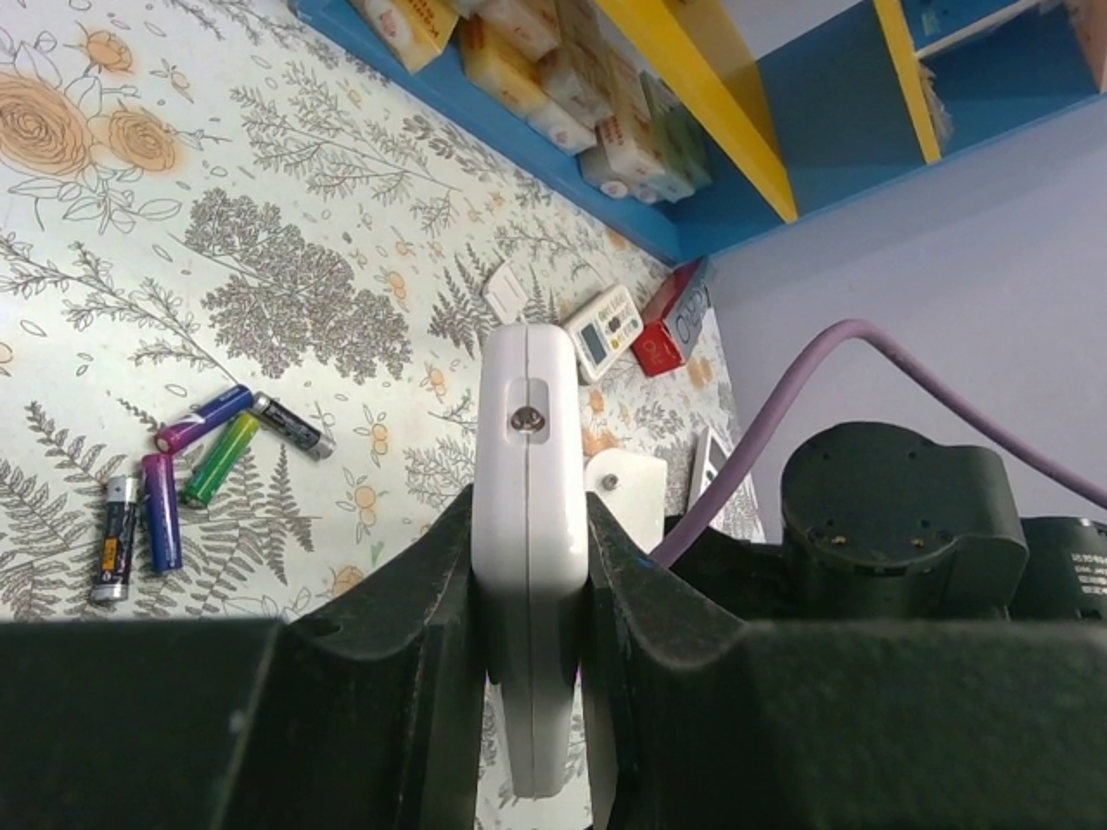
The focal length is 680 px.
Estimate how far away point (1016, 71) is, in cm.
59.1
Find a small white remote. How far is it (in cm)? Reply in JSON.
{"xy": [606, 327], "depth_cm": 54.4}
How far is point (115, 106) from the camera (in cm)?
27.8
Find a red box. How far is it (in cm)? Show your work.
Location: (678, 306)
Edge pixels: (647, 306), (701, 325)
Apparent size = √((701 − 647)² + (325 − 306)²) = 57 px
Physical size ≈ 5.7 cm
Distance from the camera = focal length × physical size / apparent size = 680 × 5.7 / 57 = 68.0 cm
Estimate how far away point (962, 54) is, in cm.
62.0
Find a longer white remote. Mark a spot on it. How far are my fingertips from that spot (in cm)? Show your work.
Where the fingertips would meet: pixel (533, 503), depth ≈ 14.9 cm
Longer white remote: pixel (528, 488), depth ≈ 10.0 cm
Forward = object depth − fingertip depth = 10.0 − 14.9 = -4.9 cm
Right of the fingertips ≈ 0.0 cm
Down from the fingertips ≈ -0.8 cm
Total distance = √(forward² + right² + down²) = √((-4.9)² + 0.0² + (-0.8)²) = 5.0 cm
